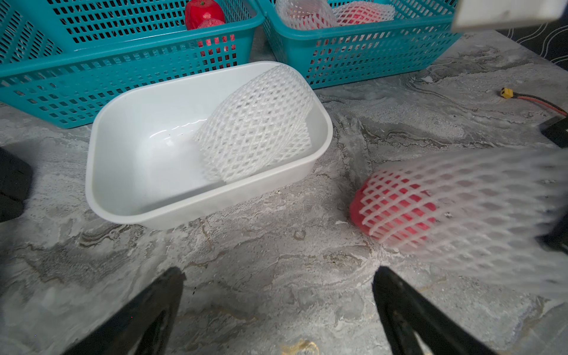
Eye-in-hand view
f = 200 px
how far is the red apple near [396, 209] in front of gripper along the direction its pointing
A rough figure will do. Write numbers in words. Seventy millimetres.
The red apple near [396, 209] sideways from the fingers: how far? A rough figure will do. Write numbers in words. Right: ninety-six millimetres.
